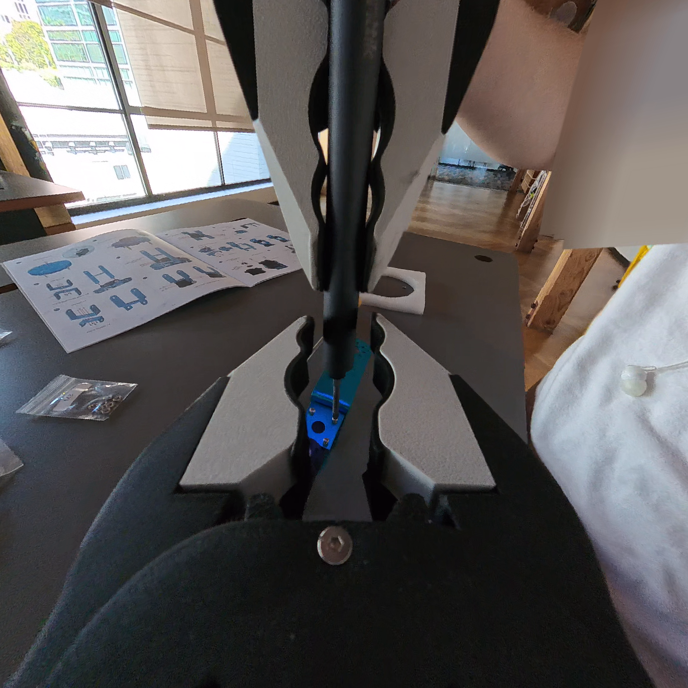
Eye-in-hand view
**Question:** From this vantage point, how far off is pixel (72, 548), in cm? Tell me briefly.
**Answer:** Measured from the camera, pixel (72, 548) is 15.5cm away.

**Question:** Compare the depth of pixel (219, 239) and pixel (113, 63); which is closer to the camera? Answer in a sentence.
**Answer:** When pixel (219, 239) and pixel (113, 63) are compared by distance to the camera, the closer is pixel (219, 239).

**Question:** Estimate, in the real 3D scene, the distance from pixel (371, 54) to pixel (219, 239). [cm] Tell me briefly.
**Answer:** Taking depth into account, pixel (371, 54) and pixel (219, 239) are 53.4cm apart.

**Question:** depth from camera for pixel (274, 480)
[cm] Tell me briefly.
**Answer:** The distance between the lens and pixel (274, 480) is 6.9cm.

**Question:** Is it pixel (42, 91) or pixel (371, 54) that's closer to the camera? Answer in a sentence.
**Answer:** Of pixel (42, 91) and pixel (371, 54), nearest the camera position is pixel (371, 54).

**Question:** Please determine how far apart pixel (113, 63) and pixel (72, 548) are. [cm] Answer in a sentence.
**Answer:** The vector from pixel (113, 63) to pixel (72, 548) has a length of 437.0cm.

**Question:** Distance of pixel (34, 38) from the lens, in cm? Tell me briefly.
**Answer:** The scene depth at pixel (34, 38) is 232.9cm.

